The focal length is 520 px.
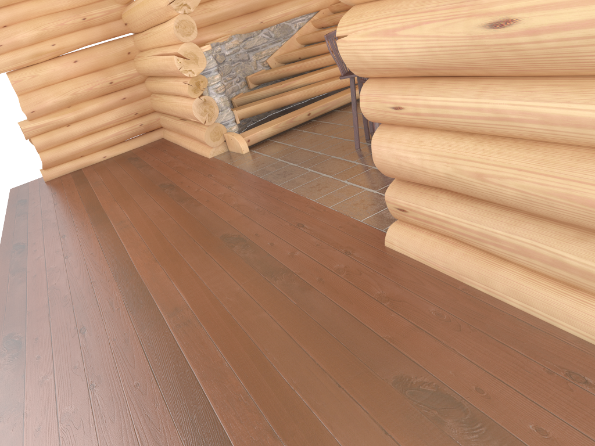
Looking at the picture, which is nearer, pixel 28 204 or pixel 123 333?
pixel 123 333

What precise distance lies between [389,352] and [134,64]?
338 inches

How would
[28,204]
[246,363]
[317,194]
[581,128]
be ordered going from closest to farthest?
[581,128]
[246,363]
[317,194]
[28,204]

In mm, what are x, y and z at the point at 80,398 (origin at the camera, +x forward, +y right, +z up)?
(3119, -1314, -1061)

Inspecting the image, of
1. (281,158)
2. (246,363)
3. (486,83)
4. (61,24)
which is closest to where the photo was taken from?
(486,83)

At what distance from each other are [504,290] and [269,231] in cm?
227

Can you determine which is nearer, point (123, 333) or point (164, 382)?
point (164, 382)

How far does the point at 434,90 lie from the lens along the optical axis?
2794 mm

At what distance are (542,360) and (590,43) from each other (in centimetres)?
138

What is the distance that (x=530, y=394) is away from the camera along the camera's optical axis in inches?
87.4

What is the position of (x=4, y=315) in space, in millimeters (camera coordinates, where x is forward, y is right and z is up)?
(4551, -2584, -819)

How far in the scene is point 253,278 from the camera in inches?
153

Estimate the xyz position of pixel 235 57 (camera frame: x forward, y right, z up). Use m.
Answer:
(8.64, -1.04, 2.77)

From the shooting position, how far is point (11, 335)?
13.6ft

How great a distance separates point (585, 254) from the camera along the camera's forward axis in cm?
234

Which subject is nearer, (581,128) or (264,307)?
(581,128)

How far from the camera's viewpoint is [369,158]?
18.5 feet

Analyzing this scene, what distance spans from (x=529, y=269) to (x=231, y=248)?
251 cm

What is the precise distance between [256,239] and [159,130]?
258 inches

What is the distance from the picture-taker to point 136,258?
16.1 ft

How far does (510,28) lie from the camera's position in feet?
6.95

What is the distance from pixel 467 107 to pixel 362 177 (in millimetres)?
2589

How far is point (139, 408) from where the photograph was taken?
9.44 ft
